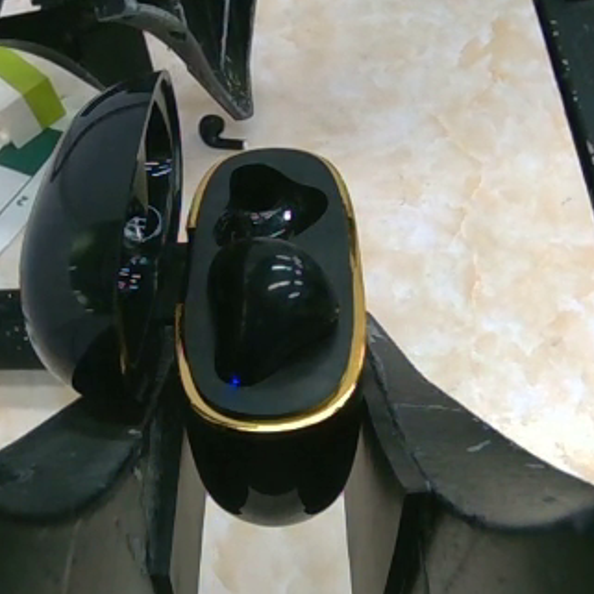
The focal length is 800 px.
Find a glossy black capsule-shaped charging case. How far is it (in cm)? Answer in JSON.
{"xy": [250, 291], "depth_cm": 9.1}
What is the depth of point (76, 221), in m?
0.091
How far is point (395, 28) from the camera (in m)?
0.506
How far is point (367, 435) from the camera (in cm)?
9.3
